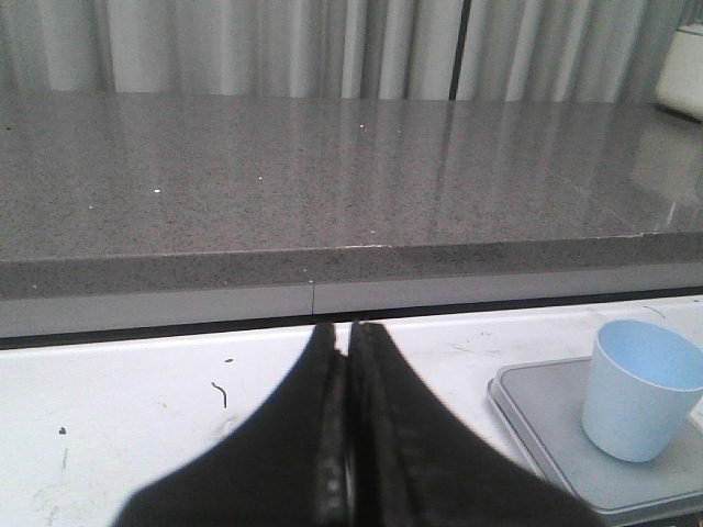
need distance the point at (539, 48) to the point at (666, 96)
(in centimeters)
Around 28.7 cm
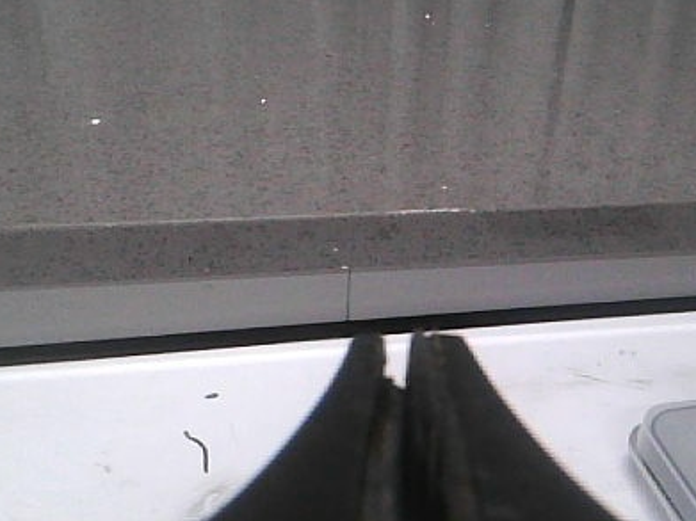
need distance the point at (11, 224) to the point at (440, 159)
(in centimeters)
Around 27.9 cm
